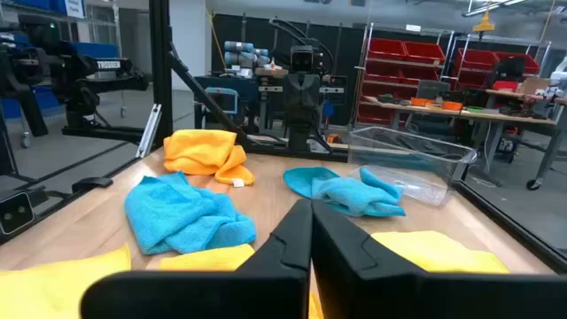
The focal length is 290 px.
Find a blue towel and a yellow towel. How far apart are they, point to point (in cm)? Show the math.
Blue towel: pixel (186, 218), depth ≈ 39.2 cm
Yellow towel: pixel (201, 151), depth ≈ 60.9 cm
Gap in the image plane ≈ 10.7 cm
Depth gap = 60.9 − 39.2 = 21.7 cm
Distance = √(gap in the image plane² + depth gap²) = √(10.7² + 21.7²) = 24.2 cm
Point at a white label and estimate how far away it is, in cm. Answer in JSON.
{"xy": [414, 27], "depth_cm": 377.8}
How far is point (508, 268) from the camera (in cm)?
37.8
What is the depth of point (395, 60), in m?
3.613
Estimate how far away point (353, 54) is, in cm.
383.9
